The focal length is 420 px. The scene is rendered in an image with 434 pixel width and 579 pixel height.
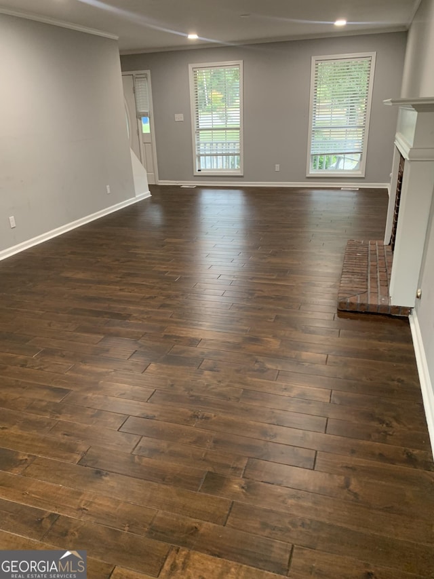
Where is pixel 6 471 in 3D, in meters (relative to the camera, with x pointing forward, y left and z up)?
(1.76, 0.87, -0.75)

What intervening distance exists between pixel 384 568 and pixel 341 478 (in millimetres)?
359

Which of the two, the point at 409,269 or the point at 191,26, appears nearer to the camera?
the point at 409,269

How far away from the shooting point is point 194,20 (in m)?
5.46

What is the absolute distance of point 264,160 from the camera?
7996 millimetres

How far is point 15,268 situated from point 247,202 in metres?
3.82

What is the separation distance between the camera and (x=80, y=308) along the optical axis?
324 cm

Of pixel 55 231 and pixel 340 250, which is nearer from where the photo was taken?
pixel 340 250

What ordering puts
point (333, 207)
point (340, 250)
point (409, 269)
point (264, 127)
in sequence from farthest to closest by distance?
point (264, 127), point (333, 207), point (340, 250), point (409, 269)

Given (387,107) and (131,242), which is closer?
(131,242)

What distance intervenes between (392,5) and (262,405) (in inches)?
207

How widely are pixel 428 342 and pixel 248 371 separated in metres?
0.96

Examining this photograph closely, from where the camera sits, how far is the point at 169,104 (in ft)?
26.9

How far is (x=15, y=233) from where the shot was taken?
15.5 feet

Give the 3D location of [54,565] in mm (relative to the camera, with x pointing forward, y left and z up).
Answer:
(1404, 537, -913)

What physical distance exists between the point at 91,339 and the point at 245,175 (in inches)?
242

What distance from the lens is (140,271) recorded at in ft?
13.0

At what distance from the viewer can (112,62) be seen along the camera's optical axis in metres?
6.20

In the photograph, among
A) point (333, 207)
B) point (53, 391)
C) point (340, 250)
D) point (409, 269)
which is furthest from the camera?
point (333, 207)

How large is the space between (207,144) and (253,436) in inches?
288

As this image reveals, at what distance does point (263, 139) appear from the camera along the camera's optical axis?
7.88 m

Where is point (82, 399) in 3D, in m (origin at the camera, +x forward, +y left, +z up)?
(2.20, 0.70, -0.57)

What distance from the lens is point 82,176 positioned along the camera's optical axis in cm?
580
